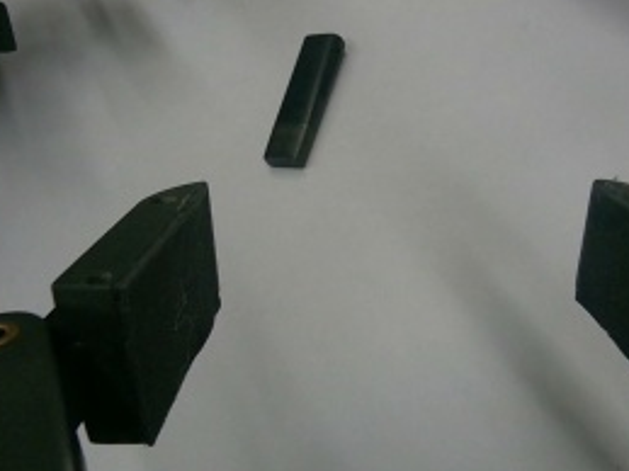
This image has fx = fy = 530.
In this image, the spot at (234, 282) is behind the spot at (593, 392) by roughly 6 cm.
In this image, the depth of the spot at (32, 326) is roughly 7 cm.
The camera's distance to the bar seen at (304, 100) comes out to 21 cm.
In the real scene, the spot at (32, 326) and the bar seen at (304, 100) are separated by 16 cm, point to point.
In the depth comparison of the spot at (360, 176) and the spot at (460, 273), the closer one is the spot at (460, 273).
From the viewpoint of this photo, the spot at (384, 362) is 16 cm away.
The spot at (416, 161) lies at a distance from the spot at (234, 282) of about 8 cm.
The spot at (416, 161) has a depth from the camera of 19 cm.
